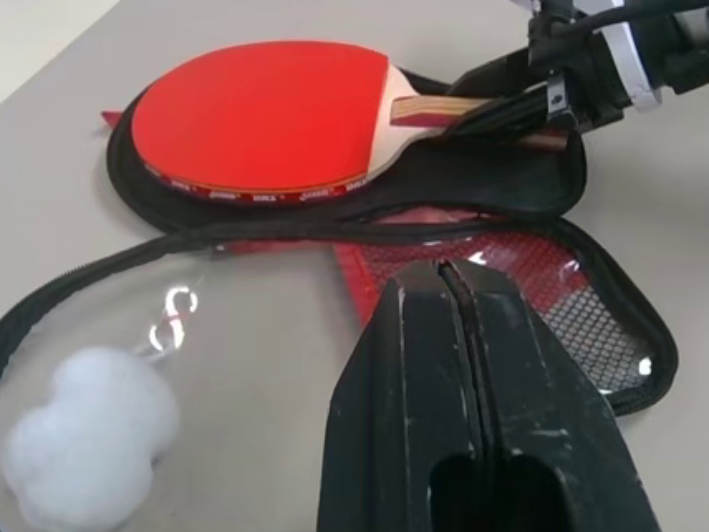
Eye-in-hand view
If you reflected this image in a mirror held along its side edge, would the reflection show the white pom-pom to the right or left of the table tennis paddle?
Options: left | right
Answer: right
If this scene were split into depth-ordered layers for compositing, would the layer for the table tennis paddle sit above the layer for the white pom-pom?
Options: no | yes
Answer: no
If a cloth is pulled across the picture starting from the left edge, which gets covered first: the white pom-pom or the table tennis paddle?
Options: the table tennis paddle | the white pom-pom
Answer: the white pom-pom
Scanning the photo bottom row first and moving up, which gets encountered earlier, the table tennis paddle or the white pom-pom?
Options: the white pom-pom | the table tennis paddle
Answer: the white pom-pom
To touch the table tennis paddle, would the camera have to travel farther than the white pom-pom is from it?
Options: yes | no
Answer: yes
